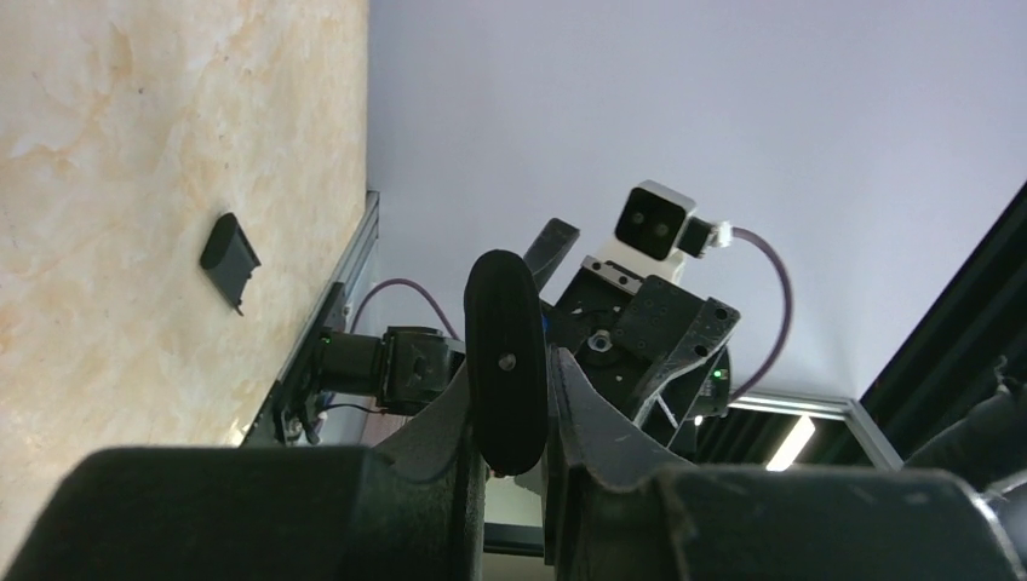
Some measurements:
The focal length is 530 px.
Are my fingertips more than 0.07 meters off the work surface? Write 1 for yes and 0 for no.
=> 1.
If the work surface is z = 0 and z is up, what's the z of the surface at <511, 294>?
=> About 0.156 meters.
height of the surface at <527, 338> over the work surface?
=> About 0.160 meters.
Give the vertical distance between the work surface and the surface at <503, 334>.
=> About 0.156 meters.
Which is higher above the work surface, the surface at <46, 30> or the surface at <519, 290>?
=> The surface at <519, 290>.
